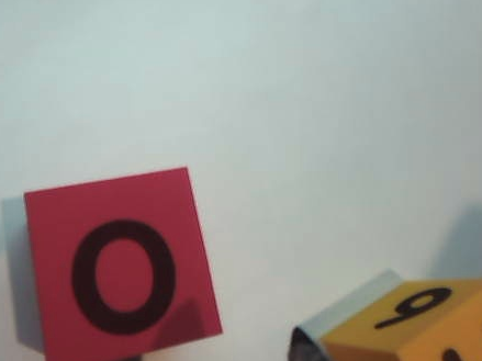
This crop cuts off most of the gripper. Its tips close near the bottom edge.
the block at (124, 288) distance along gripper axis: 4.0 centimeters.
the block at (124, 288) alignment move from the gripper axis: Left 0.5 centimeters; down 2.5 centimeters.
